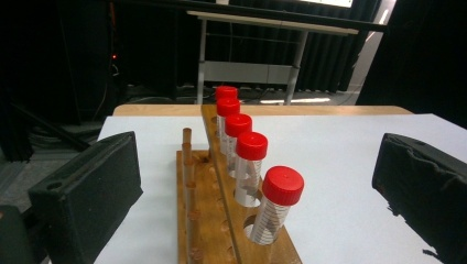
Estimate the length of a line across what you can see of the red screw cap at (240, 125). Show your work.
True span ≈ 1.9 cm
Edges: (226, 125), (251, 125)
Span in pixels = 251 − 226 = 25 px
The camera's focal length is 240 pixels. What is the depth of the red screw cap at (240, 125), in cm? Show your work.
Depth = focal length × true span ÷ span in pixels = 240 × 1.9 ÷ 25 = 18.2 cm
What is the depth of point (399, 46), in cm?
130.4
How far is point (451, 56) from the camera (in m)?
1.067
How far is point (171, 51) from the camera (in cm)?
156.7
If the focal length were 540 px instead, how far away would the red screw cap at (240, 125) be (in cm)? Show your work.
Depth = focal length × true span ÷ span in pixels = 540 × 1.9 ÷ 25 = 41.0 cm
